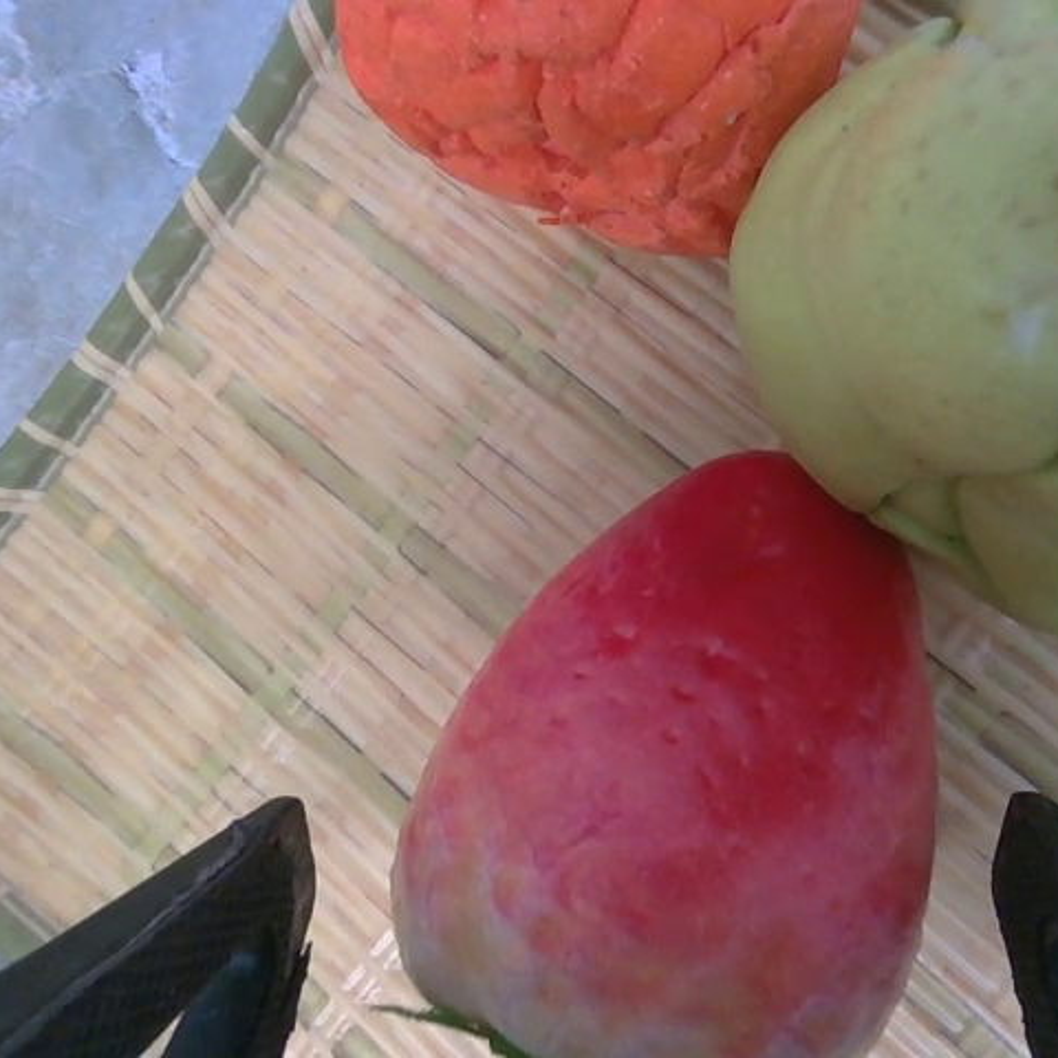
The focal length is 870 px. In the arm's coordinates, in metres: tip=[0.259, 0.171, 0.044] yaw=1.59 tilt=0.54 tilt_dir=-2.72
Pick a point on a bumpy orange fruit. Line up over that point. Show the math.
Bumpy orange fruit: at (589, 100)
Spot straight below the gripper: (657, 845)
Gap right in the image ≈ -0.003 m
Gap up in the image ≈ 0.076 m
Image right, in the arm's axes = (cos(yaw), sin(yaw)) = (cos(1.59), sin(1.59)) = (-0.019, 1.000)
Image up, in the arm's axes = (-sin(yaw), cos(yaw)) = (-1.000, -0.019)
Move = gap right × image right + gap up × image up = -0.003 × (-0.019, 1.000) + 0.076 × (-1.000, -0.019) = (-0.076, -0.004) m
Target = tip + move = (0.259, 0.171) + (-0.076, -0.004) = (0.183, 0.167) m
Distance to move = √((-0.076)² + (-0.004)²) = 0.076 m
Lined up to begin with (within 0.02 m)? 0.076 ≥ 0.02, so no
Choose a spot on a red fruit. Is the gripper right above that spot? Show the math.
Red fruit: at (675, 772)
Spot straight below the gripper: (657, 845)
Gap right in the image ≈ 0.005 m
Gap up in the image ≈ 0.011 m
Image right, in the arm's axes = (cos(yaw), sin(yaw)) = (cos(1.59), sin(1.59)) = (-0.019, 1.000)
Image up, in the arm's axes = (-sin(yaw), cos(yaw)) = (-1.000, -0.019)
Move = gap right × image right + gap up × image up = 0.005 × (-0.019, 1.000) + 0.011 × (-1.000, -0.019) = (-0.011, 0.005) m
Target = tip + move = (0.259, 0.171) + (-0.011, 0.005) = (0.248, 0.176) m
Distance to move = √((-0.011)² + 0.005²) = 0.012 m
Lined up (within 0.02 m)? 0.012 < 0.02, so yes
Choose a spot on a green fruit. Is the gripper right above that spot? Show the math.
Green fruit: at (1050, 331)
Spot straight below the gripper: (657, 845)
Gap right in the image ≈ 0.036 m
Gap up in the image ≈ 0.047 m
Image right, in the arm's axes = (cos(yaw), sin(yaw)) = (cos(1.59), sin(1.59)) = (-0.019, 1.000)
Image up, in the arm's axes = (-sin(yaw), cos(yaw)) = (-1.000, -0.019)
Move = gap right × image right + gap up × image up = 0.036 × (-0.019, 1.000) + 0.047 × (-1.000, -0.019) = (-0.048, 0.035) m
Target = tip + move = (0.259, 0.171) + (-0.048, 0.035) = (0.211, 0.206) m
Distance to move = √((-0.048)² + 0.035²) = 0.059 m
Lined up (within 0.02 m)? 0.059 ≥ 0.02, so no
